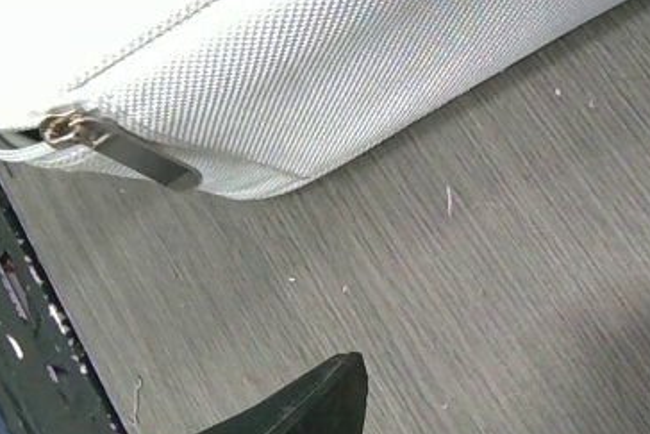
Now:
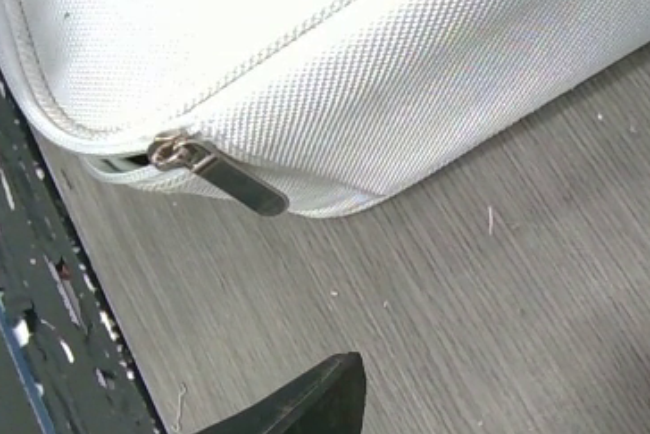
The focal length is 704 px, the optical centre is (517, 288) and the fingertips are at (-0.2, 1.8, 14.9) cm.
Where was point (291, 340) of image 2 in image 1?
[249, 328]
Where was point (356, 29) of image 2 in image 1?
[264, 3]
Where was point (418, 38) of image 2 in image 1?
[335, 13]
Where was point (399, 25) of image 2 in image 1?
[311, 1]
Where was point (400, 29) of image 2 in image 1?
[313, 4]
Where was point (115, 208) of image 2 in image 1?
[59, 196]
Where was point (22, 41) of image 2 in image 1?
out of view
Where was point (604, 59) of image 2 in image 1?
[557, 32]
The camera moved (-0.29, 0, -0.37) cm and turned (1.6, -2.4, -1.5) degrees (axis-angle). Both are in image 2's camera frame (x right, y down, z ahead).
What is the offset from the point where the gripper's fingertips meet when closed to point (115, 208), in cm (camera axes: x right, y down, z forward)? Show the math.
Match in image 1: (59, 196)
Lens distortion: small
With the camera's turn undone = (59, 196) rotated by (-1.6, 2.4, 1.5) degrees = (104, 207)
Disparity in x = 104 - 115 = -11 px
Pixels from centre = 104 - 517 = -413 px
Depth = (focal length × move right - pixels from centre × move ahead) / disparity = (704 × (-0.29) - (-413) × (-0.37)) / (-11) = (-204.16 - 152.81) / (-11) = -356.97 / (-11) = 32.5 cm
Right of the camera ≈ -18.8 cm
Down from the camera ≈ -3.8 cm
From the fingertips = (right, down, depth) - fingertips = (-18.8, -3.8, 32.5) - (-0.2, 1.8, 14.9) = (-18.6, -5.6, 17.6) cm
Is that point where the fingertips would close? no
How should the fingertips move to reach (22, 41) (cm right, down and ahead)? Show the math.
Match in image 1: out of view, so can't triangulate
Depth ≈ 19.5 cm
Right of the camera ≈ -13.9 cm
Down from the camera ≈ -6.9 cm
From the fingertips = (right, down, depth) - fingertips = (-13.9, -6.9, 19.5) - (-0.2, 1.8, 14.9) = (-13.7, -8.7, 4.6) cm
Is that point where the fingertips would close? no
